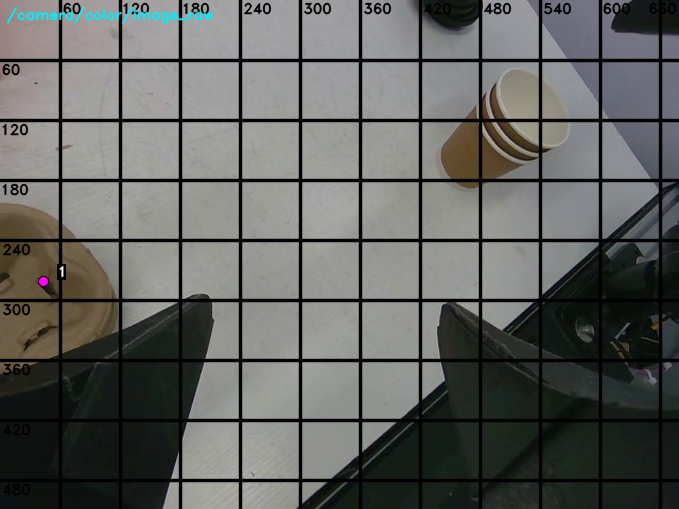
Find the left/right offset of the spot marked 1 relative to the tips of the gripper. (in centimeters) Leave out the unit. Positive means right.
-19.3
